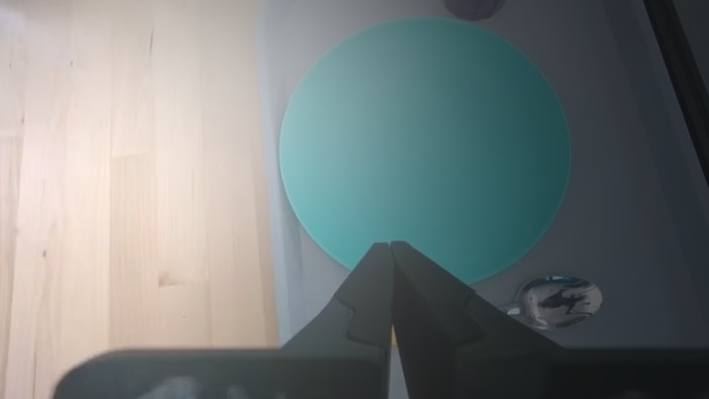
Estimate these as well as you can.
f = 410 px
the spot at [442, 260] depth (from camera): 13.4 inches
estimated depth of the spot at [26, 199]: 15.2 inches
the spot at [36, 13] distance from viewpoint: 17.1 inches
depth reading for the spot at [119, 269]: 14.4 inches
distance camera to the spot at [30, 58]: 16.6 inches
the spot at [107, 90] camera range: 16.0 inches
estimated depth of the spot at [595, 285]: 13.2 inches
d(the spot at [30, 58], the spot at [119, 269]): 10.1 inches
